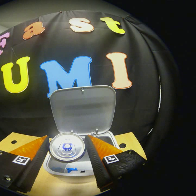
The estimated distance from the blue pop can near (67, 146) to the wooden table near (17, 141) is 65.5 cm.
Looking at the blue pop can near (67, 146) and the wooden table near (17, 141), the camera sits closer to the blue pop can.
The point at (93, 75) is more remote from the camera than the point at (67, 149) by 45.0 cm.
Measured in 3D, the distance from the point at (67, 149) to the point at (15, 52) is 76.4 cm.
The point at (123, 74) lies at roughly 59.3 cm from the camera.
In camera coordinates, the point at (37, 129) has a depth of 50.8 cm.
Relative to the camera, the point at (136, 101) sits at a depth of 65.9 cm.
